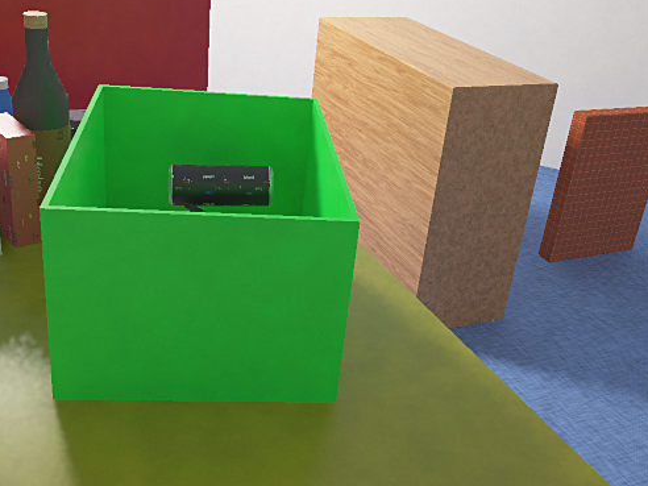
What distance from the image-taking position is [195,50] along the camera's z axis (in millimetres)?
1804

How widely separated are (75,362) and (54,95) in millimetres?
448

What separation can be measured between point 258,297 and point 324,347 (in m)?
0.094

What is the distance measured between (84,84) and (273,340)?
1107mm

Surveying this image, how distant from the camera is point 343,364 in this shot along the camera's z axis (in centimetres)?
94.3

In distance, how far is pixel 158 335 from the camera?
812 millimetres

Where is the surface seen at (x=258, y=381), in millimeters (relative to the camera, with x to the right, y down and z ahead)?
(-70, 147, 852)

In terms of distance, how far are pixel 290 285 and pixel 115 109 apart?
45.1cm

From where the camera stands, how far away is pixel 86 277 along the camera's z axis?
772 mm

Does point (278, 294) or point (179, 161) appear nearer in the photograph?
point (278, 294)

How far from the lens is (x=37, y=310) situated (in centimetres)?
97.9

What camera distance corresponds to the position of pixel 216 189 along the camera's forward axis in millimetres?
1023

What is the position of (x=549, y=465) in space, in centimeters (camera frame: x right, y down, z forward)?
(23.1, 22.8, 82.1)

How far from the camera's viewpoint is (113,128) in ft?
3.646

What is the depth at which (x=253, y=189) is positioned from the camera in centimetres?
102.9

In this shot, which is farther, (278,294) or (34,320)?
(34,320)

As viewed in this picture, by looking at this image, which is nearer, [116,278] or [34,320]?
[116,278]
